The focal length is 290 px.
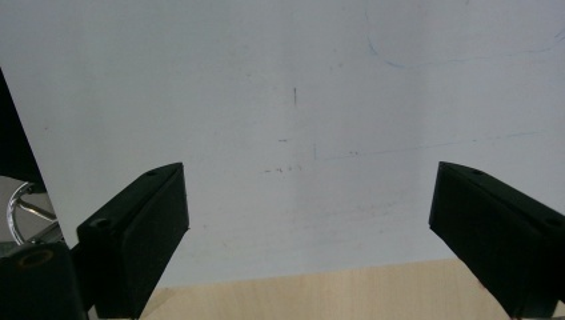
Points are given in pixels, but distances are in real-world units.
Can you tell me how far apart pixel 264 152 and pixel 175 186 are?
0.175 meters

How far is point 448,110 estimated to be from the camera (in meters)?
0.257

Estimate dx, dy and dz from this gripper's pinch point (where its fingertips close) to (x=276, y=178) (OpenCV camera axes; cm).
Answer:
(-1.4, 1.1, 15.9)

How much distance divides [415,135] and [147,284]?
9.90 inches

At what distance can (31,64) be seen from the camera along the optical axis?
23.4 centimetres

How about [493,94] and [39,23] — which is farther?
[493,94]

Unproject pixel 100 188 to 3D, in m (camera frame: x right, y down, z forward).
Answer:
(-0.169, 0.027, 0.268)

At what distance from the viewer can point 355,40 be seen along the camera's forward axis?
23.7cm

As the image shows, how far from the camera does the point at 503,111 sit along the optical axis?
0.259 meters

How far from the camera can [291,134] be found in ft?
0.850

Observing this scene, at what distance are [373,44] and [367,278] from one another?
24.4 cm

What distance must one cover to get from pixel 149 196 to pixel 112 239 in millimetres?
18

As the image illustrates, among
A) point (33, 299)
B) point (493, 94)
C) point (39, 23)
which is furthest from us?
point (493, 94)

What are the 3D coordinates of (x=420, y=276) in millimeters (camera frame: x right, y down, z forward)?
(155, 131, 323)

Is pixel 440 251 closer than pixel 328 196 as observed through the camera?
No

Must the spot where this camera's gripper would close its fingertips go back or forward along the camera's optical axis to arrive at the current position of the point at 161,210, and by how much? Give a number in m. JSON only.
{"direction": "back", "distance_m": 0.031}

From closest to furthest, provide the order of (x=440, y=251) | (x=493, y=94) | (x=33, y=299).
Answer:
(x=33, y=299)
(x=493, y=94)
(x=440, y=251)

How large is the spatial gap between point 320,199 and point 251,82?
0.126 meters

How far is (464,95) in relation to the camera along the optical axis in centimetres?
25.4

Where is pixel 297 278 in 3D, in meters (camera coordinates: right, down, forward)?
(0.018, 0.132, 0.321)

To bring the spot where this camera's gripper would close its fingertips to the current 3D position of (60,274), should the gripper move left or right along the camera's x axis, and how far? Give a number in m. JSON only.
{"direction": "left", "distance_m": 0.051}

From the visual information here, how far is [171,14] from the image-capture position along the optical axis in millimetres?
226

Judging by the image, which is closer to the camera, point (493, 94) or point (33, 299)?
point (33, 299)

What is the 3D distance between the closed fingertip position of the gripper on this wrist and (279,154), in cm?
15.3

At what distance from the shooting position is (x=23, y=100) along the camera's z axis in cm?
24.2

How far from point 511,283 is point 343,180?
21.0 cm

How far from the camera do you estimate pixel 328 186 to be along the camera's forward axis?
10.85 inches
